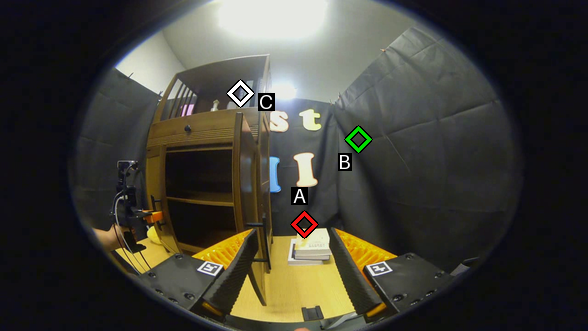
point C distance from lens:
64 cm
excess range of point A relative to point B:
17 cm
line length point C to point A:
117 cm
